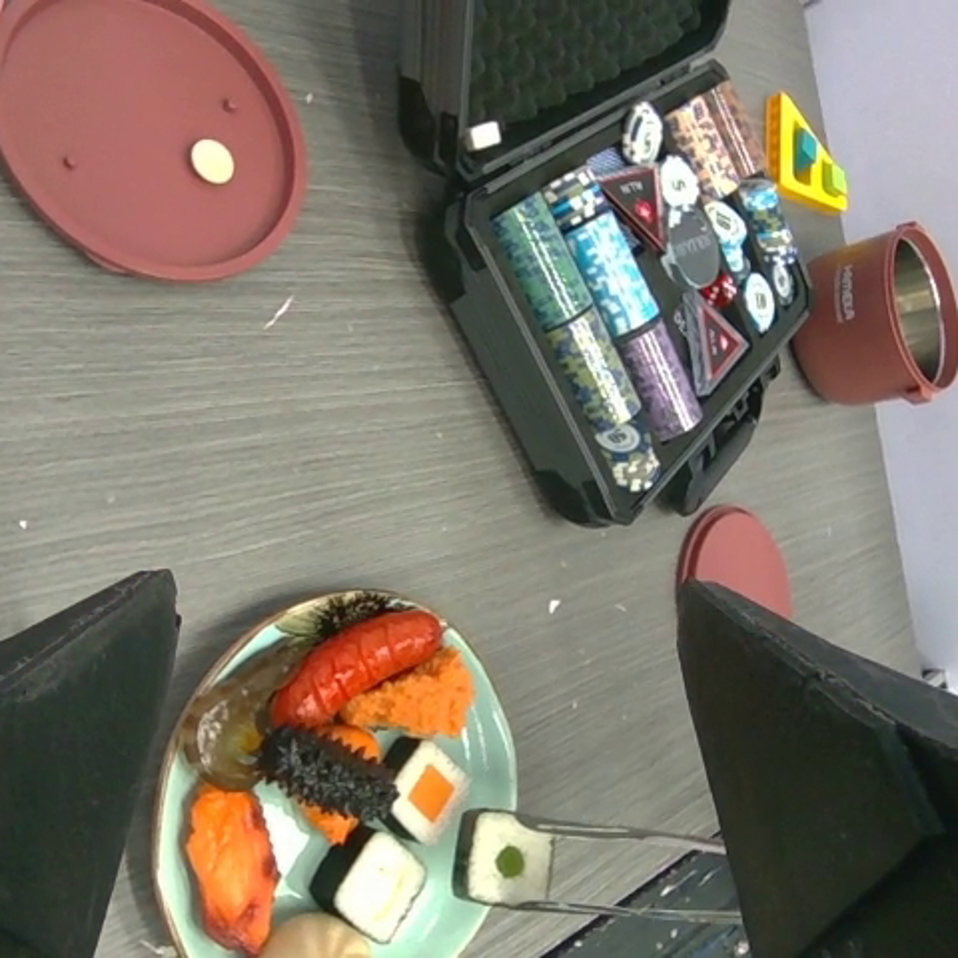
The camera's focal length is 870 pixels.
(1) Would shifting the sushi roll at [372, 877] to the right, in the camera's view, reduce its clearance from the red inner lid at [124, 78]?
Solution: no
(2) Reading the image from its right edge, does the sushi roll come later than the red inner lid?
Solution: no
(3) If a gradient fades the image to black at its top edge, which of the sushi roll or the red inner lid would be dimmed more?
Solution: the red inner lid
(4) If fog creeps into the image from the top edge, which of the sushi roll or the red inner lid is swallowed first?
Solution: the red inner lid
